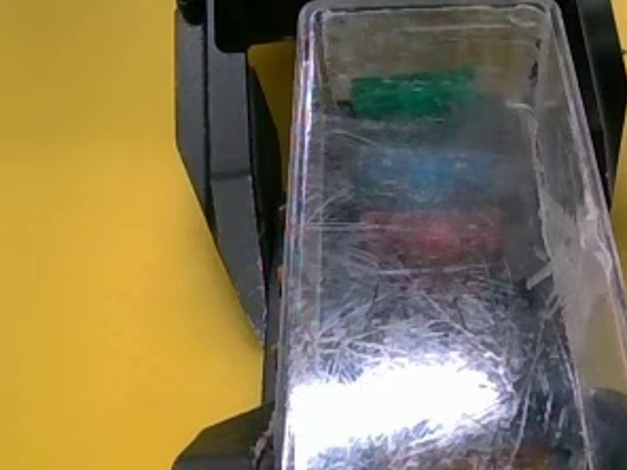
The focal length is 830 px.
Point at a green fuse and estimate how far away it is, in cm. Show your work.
Pixel: (420, 94)
Edge pixels: (352, 99), (472, 92)
Size in the image = √((472 - 352)² + (99 - 92)²) = 120 px
Real size ≈ 1.8 cm
Distance = focal length × real size / size in the image = 830 × 1.8 / 120 = 12.4 cm
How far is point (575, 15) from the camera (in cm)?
15.4
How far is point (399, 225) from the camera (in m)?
0.105
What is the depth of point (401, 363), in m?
0.090
